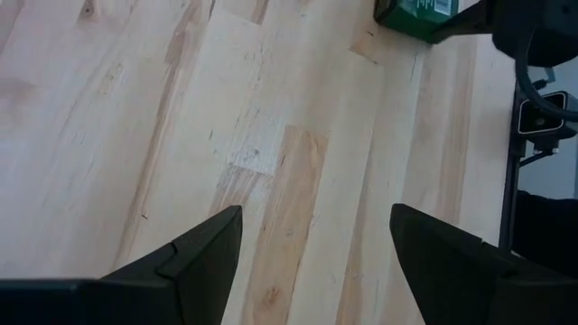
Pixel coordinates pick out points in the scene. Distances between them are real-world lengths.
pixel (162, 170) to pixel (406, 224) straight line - 19.2 centimetres
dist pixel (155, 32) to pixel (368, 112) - 20.1 centimetres
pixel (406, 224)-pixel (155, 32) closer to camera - pixel (406, 224)
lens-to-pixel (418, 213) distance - 9.4 centimetres
